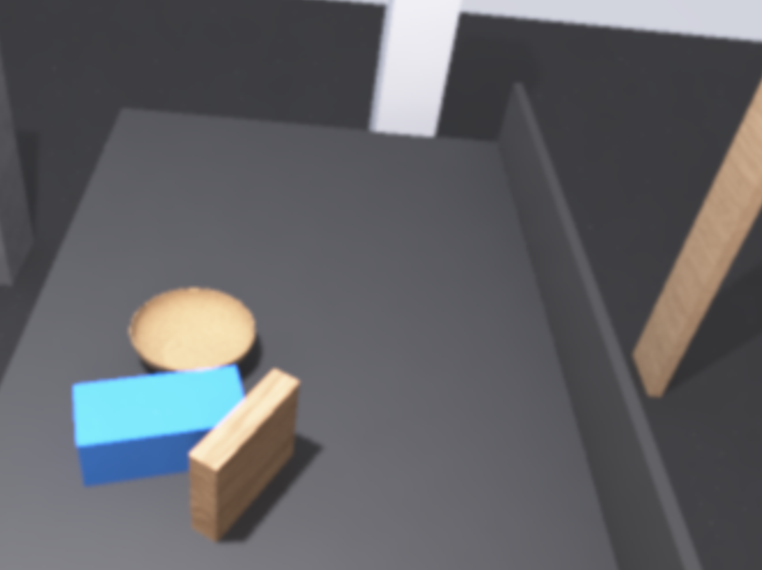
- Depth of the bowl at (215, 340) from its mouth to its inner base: 2.1 inches
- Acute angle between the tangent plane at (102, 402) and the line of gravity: 90 degrees
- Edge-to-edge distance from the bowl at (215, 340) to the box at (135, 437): 1.1 inches
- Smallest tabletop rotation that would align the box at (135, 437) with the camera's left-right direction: 18 degrees
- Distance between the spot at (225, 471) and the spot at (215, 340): 15.4 inches
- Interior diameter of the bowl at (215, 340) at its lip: 7.5 inches
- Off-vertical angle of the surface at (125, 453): 0 degrees
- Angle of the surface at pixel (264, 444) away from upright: 0 degrees
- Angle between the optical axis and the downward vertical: 52 degrees
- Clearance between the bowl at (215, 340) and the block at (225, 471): 4.8 inches
